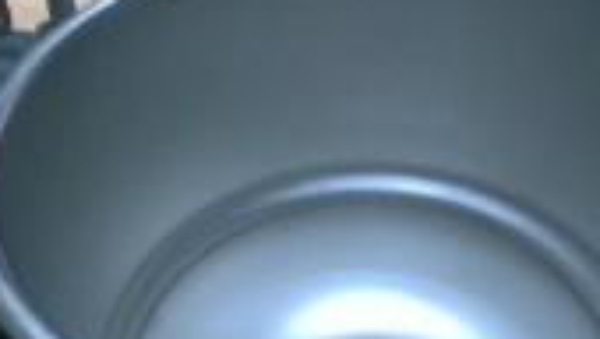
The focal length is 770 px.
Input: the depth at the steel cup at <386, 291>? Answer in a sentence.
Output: The camera is separated from the steel cup at <386, 291> by 11.9 centimeters.
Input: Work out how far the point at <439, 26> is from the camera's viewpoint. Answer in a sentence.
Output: The distance from the camera to the point at <439, 26> is 10.8 centimeters.
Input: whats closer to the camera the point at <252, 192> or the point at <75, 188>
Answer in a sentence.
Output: Between the point at <75, 188> and the point at <252, 192>, the nearer to the camera turns out to be the point at <75, 188>.
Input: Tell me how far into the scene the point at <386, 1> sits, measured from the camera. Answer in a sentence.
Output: From where the picture was taken, the point at <386, 1> is about 10.7 centimeters away.
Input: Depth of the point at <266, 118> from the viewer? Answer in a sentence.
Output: As far as I can tell, the point at <266, 118> is 11.4 centimeters from the camera.
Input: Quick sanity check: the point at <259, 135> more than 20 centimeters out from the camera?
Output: no
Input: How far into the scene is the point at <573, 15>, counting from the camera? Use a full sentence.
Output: The distance between the camera and the point at <573, 15> comes out to 9.8 centimeters.
